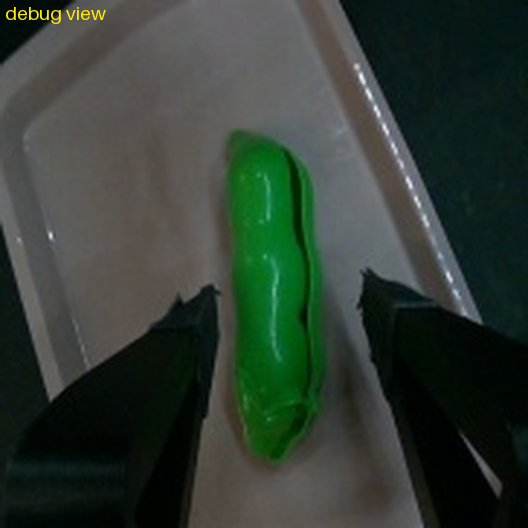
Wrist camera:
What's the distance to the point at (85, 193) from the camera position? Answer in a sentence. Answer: The range from the camera to the point at (85, 193) is 8.0 in.
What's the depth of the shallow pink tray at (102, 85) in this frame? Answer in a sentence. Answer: The distance between the camera and the shallow pink tray at (102, 85) comes out to 8.4 in.
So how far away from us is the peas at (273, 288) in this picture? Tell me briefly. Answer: The camera depth at the peas at (273, 288) is 6.3 in.
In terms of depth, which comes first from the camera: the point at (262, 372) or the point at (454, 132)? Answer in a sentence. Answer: For the point at (262, 372) versus the point at (454, 132), closer to the camera is the point at (262, 372).
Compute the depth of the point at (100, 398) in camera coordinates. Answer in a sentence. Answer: Along the camera's viewing axis, the point at (100, 398) is 3.4 in out.
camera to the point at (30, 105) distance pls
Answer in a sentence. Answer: The point at (30, 105) has a depth from the camera of 8.3 in.
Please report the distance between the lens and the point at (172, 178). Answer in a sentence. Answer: The point at (172, 178) appears at a camera distance of 7.9 in.
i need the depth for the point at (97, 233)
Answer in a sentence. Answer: The distance between the lens and the point at (97, 233) is 7.9 in.
